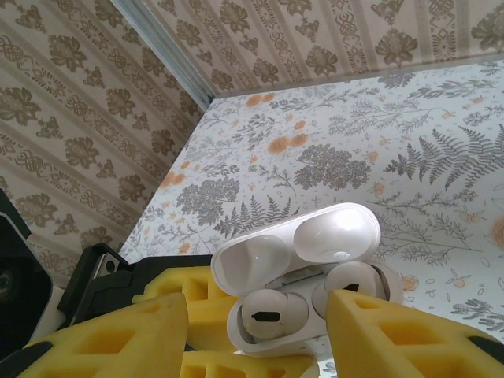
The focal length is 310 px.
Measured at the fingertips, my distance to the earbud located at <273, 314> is 6 mm.
